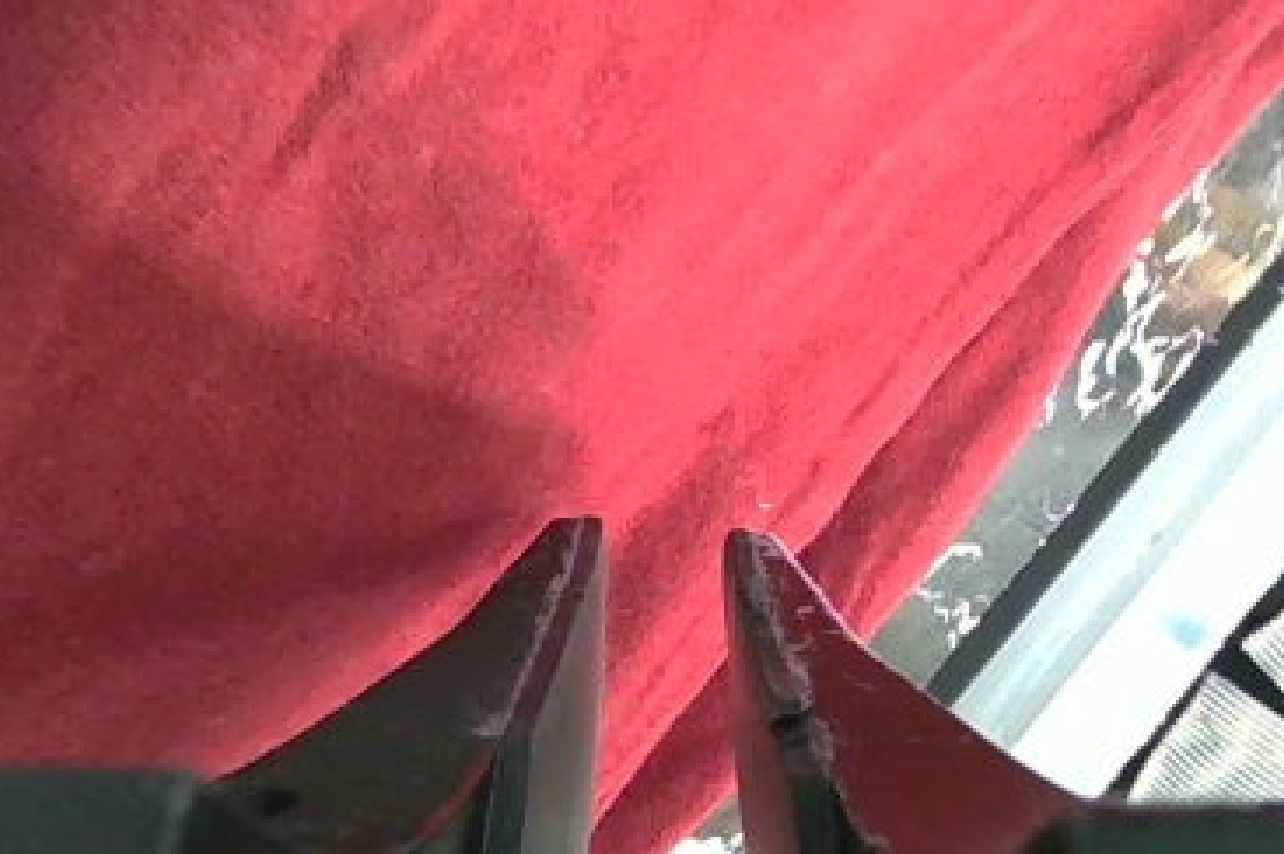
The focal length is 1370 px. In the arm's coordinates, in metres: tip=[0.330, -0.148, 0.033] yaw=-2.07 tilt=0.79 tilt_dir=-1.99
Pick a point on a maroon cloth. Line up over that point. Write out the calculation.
Maroon cloth: pixel (631, 61)
Where the gripper would land: (573, 493)
Error right in the picture ≈ 0.010 m
Error up in the picture ≈ 0.052 m
Picture right, in the arm's axes = (cos(yaw), sin(yaw)) = (cos(-2.07), sin(-2.07)) = (-0.479, -0.878)
Picture up, in the arm's axes = (-sin(yaw), cos(yaw)) = (0.878, -0.479)
Move = error right · picture right + error up · picture up = 0.010 · (-0.479, -0.878) + 0.052 · (0.878, -0.479) = (0.041, -0.034) m
New position = tip + move = (0.330, -0.148) + (0.041, -0.034) = (0.371, -0.182) m
Length of the move = √(0.041² + (-0.034)²) = 0.053 m
Lined up before the move (within 0.02 m)? 0.053 ≥ 0.02, so no
